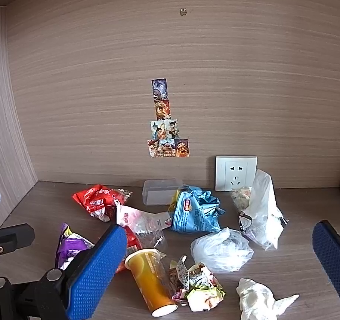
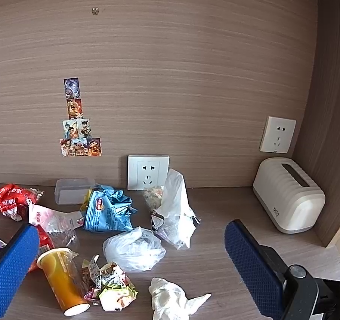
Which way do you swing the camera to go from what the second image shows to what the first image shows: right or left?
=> Left
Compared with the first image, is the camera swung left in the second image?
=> No
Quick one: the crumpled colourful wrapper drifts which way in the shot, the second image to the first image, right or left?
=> Right
